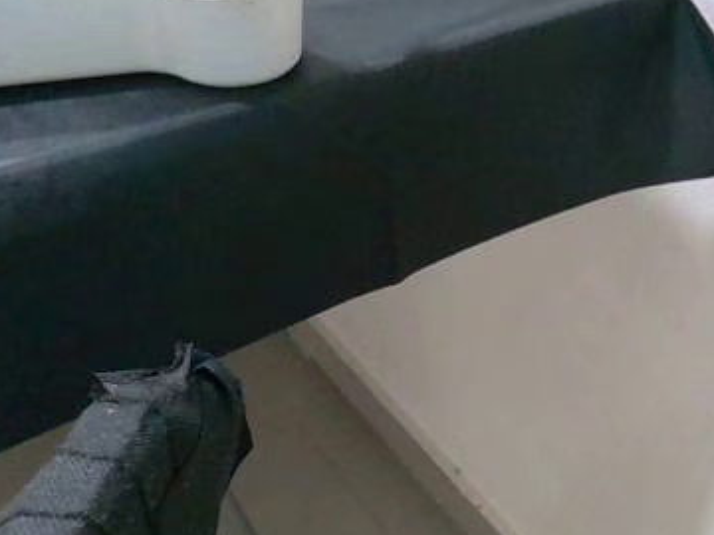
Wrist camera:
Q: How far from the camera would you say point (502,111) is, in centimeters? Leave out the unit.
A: 40.0
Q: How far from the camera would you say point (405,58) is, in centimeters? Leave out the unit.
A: 36.1
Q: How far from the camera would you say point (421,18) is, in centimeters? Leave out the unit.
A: 39.4
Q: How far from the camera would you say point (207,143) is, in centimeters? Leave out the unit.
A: 32.2
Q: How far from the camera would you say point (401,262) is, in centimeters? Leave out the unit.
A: 41.7
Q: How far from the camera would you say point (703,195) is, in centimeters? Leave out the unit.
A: 47.6
